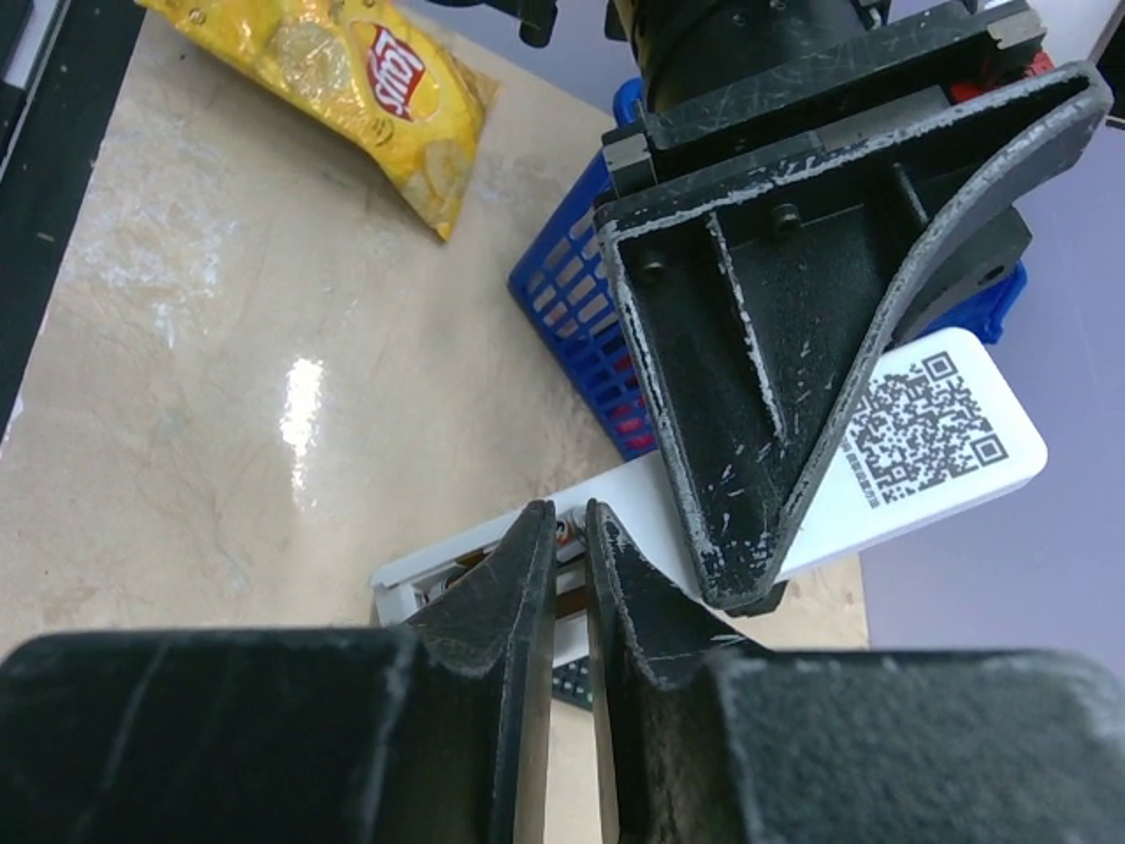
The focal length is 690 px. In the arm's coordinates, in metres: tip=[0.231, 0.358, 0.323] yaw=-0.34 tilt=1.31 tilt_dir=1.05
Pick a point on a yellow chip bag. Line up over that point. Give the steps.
Yellow chip bag: at (348, 62)
Spot straight below the gripper: (570, 515)
Error right in the picture ≈ -0.021 m
Error up in the picture ≈ 0.354 m
Picture right, in the arm's axes = (cos(yaw), sin(yaw)) = (cos(-0.34), sin(-0.34)) = (0.943, -0.333)
Picture up, in the arm's axes = (-sin(yaw), cos(yaw)) = (0.333, 0.943)
Move = error right × picture right + error up × picture up = -0.021 × (0.943, -0.333) + 0.354 × (0.333, 0.943) = (0.098, 0.341) m
New position = tip + move = (0.231, 0.358) + (0.098, 0.341) = (0.329, 0.699) m
Distance to move = √(0.098² + 0.341²) = 0.355 m
Lined up to begin with (within 0.02 m)? 0.355 ≥ 0.02, so no
